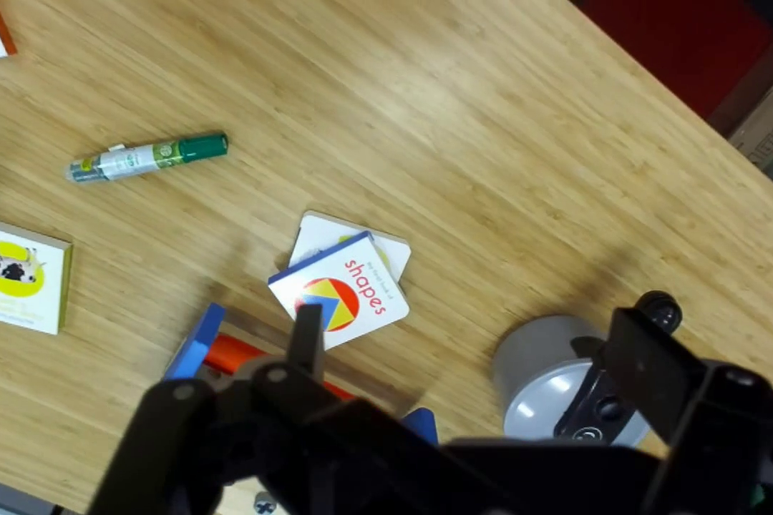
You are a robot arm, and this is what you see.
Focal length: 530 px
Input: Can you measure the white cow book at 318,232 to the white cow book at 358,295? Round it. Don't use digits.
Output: seven centimetres
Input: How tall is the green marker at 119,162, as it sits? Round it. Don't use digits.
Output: two centimetres
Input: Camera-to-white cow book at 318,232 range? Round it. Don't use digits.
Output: forty-six centimetres
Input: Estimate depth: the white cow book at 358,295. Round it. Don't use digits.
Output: forty-eight centimetres
